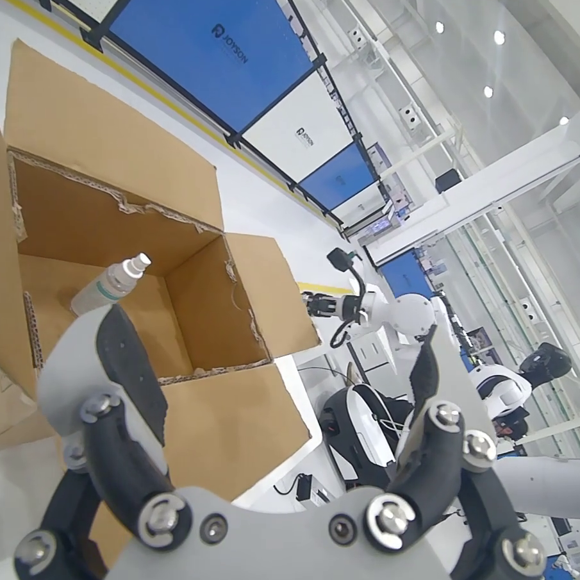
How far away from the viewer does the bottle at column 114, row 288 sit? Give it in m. Somewhere near 0.366 m.
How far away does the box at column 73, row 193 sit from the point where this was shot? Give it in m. Maybe 0.319 m.
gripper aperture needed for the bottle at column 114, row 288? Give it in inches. The bottle at column 114, row 288: about 1.5 in.
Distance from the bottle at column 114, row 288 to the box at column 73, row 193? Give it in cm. That's roughly 11.1 cm.
